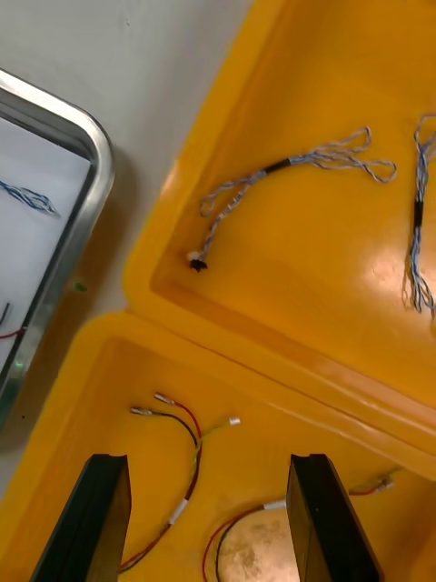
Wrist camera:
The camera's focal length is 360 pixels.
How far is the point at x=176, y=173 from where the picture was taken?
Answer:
Roughly 19.9 cm.
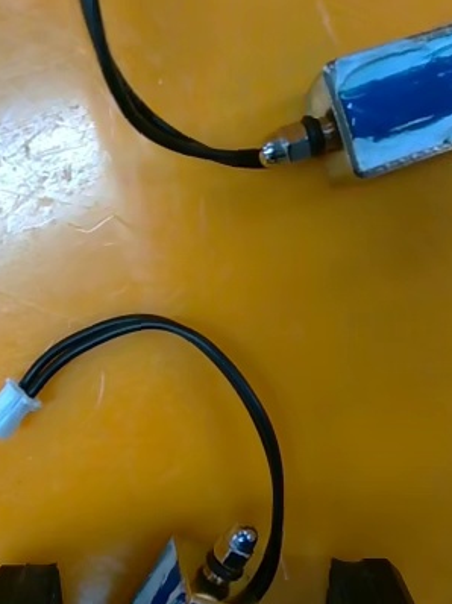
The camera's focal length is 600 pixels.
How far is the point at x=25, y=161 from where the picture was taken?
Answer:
Roughly 9.0 cm.
